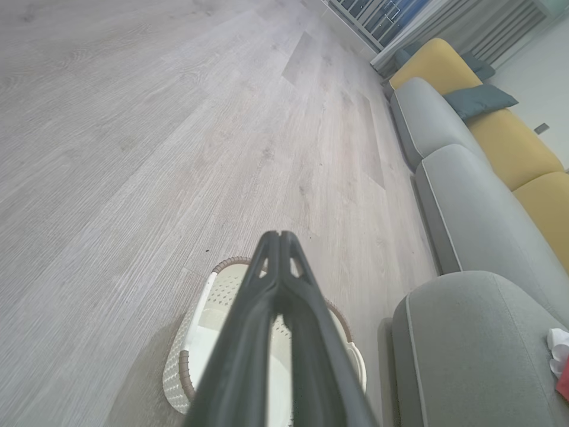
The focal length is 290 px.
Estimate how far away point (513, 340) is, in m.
0.556
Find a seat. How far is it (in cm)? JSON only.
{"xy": [473, 350], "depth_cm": 58.8}
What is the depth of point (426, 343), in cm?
67.9
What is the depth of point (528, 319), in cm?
59.1
